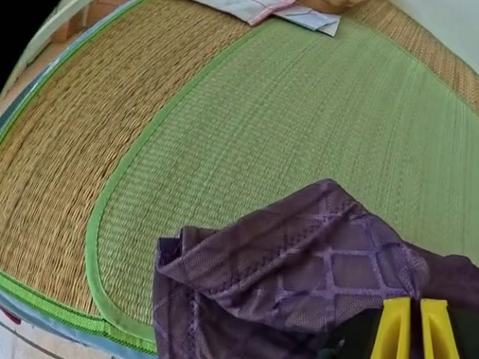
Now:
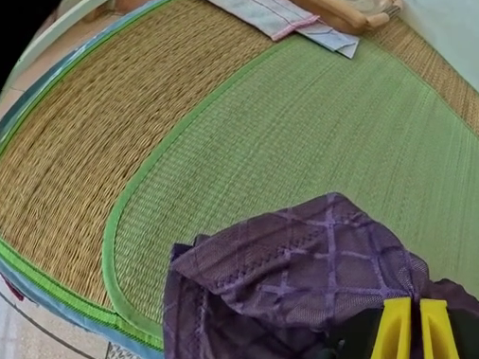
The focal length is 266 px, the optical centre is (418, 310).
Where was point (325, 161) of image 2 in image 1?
[314, 139]
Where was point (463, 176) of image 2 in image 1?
[460, 148]
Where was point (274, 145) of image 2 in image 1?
[260, 126]
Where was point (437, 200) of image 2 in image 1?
[436, 173]
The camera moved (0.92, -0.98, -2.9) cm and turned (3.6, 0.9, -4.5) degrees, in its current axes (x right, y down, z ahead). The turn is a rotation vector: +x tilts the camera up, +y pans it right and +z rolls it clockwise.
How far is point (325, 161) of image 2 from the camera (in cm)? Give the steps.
Same point in image 1: (314, 139)
Lens distortion: too large to triangulate
Depth ≈ 41.8 cm
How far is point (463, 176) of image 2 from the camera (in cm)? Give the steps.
Same point in image 1: (460, 148)
Lens distortion: too large to triangulate
Depth ≈ 73.7 cm
